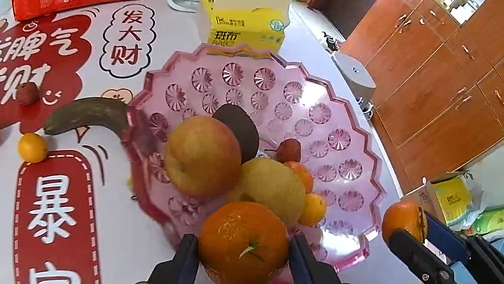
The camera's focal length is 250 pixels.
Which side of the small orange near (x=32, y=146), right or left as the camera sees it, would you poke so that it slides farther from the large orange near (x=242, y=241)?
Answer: right
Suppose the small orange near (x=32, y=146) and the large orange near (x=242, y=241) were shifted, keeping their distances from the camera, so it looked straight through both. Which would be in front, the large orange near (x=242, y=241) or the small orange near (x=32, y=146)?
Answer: the large orange
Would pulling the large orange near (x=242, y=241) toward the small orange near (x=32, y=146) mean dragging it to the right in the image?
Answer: no
